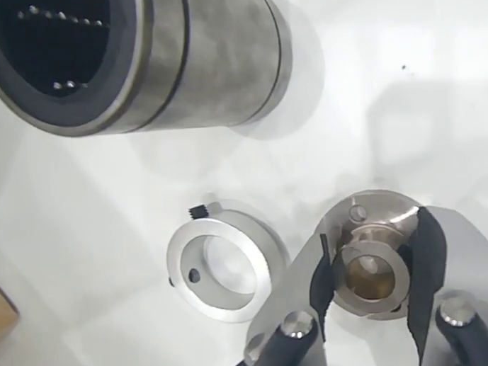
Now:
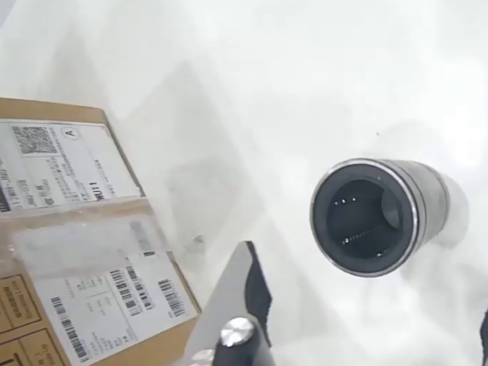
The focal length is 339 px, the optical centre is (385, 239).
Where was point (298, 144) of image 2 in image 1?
out of view
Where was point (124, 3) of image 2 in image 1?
out of view
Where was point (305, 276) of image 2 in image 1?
[108, 206]
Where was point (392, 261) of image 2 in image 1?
[118, 95]
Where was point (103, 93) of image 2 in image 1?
out of view
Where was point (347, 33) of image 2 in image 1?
out of view
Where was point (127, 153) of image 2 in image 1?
out of view
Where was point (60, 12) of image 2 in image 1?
out of view
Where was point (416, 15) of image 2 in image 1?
out of view
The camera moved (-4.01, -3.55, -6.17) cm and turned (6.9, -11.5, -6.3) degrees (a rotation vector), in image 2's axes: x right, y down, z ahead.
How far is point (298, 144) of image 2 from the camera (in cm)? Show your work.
Same point in image 1: out of view, so can't triangulate
Depth by eye ≈ 22.8 cm
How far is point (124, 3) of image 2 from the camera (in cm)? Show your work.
Same point in image 1: out of view, so can't triangulate
Depth by eye ≈ 26.6 cm
